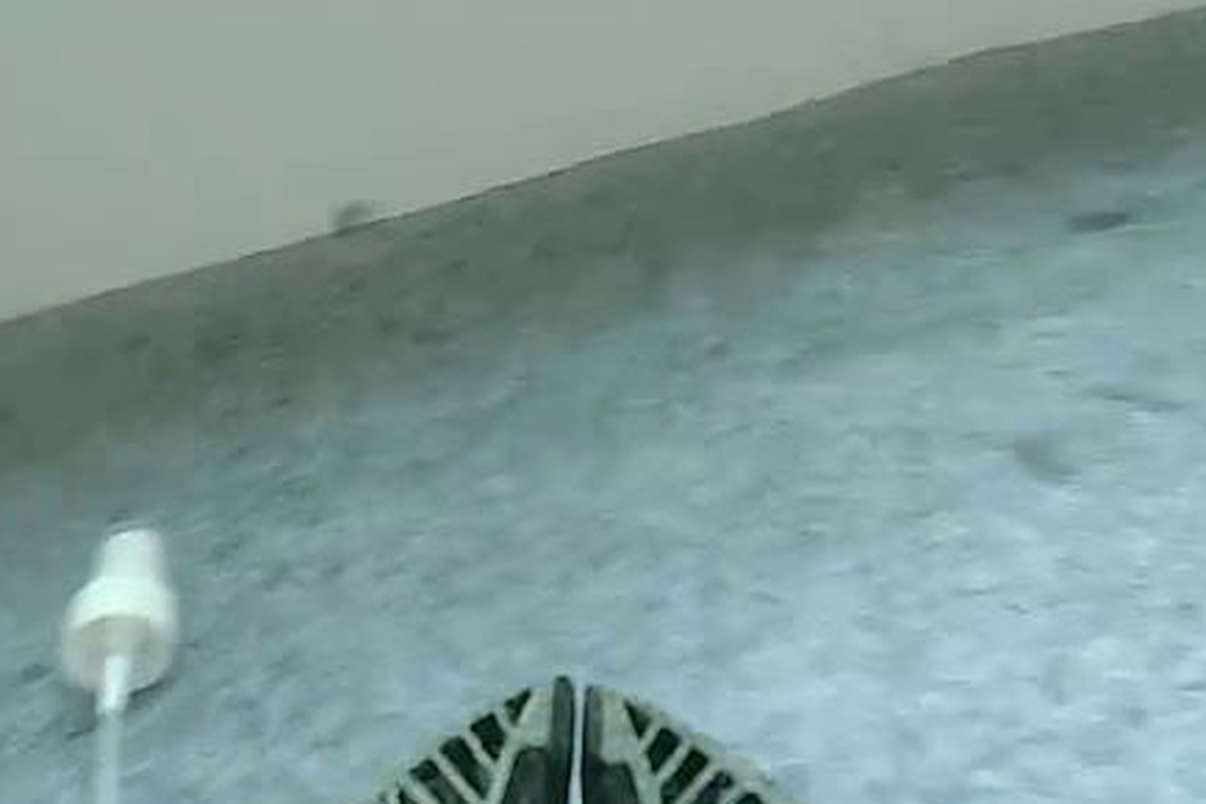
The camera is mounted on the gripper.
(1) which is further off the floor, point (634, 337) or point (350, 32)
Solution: point (350, 32)
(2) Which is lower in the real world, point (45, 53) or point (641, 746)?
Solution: point (45, 53)
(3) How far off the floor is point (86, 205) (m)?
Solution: around 0.03 metres
